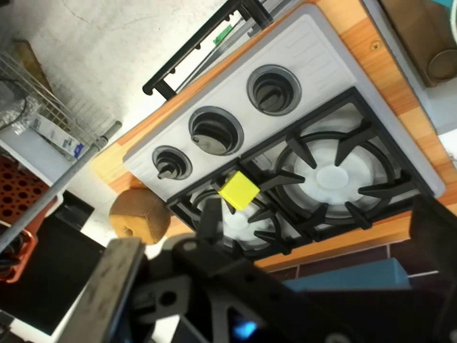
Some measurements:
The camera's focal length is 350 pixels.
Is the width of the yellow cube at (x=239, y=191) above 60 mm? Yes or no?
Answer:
no
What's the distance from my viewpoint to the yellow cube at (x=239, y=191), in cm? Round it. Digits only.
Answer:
35
